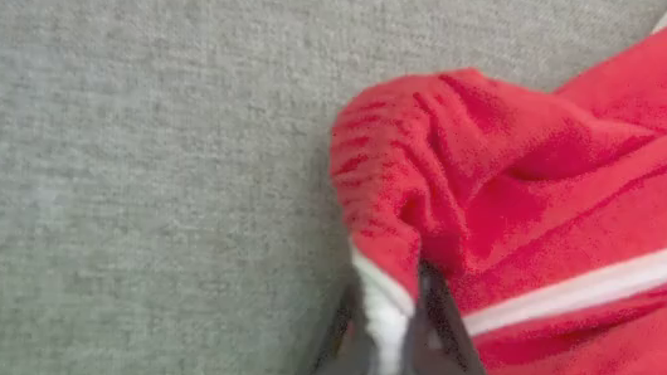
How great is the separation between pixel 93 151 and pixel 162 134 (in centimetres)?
1.1

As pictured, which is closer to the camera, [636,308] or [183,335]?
[183,335]

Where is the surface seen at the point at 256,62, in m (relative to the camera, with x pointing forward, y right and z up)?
(0.116, -0.014, 0.023)

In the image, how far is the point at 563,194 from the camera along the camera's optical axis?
0.12 m

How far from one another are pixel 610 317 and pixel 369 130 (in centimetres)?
5.9

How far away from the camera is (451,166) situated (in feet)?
0.37

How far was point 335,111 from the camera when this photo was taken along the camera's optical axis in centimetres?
11.8

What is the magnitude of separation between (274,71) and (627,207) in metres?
0.08

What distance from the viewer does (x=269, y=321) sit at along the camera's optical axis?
10.1 centimetres

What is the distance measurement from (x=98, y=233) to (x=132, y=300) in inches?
0.46

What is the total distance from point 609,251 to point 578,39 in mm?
55

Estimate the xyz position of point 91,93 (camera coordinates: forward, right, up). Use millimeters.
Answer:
(104, -40, 15)

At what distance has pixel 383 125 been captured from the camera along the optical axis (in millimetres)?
111

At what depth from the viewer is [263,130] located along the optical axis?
11.2 centimetres

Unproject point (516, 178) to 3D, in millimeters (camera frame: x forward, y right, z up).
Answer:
(124, 36, 2)

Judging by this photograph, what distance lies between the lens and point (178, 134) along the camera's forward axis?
10.7cm

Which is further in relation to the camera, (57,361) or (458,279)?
(458,279)

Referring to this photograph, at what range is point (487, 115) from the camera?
0.379 ft

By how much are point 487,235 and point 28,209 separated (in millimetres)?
78

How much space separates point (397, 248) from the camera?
10.2cm
